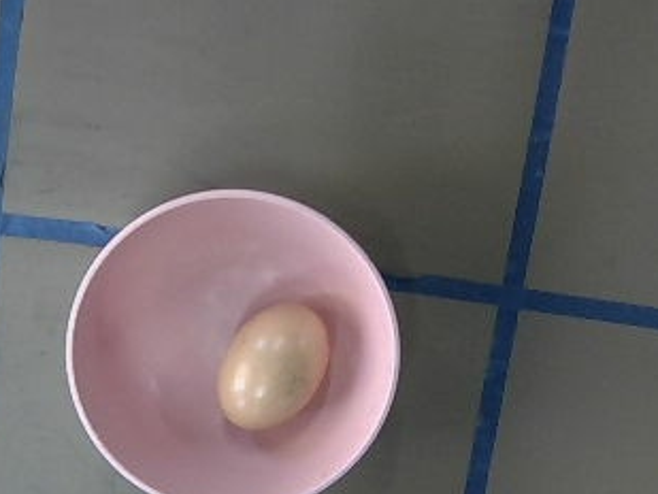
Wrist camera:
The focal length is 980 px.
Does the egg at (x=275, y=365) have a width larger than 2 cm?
Yes.
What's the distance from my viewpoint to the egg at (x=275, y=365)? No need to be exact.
It's about 0.41 m away.
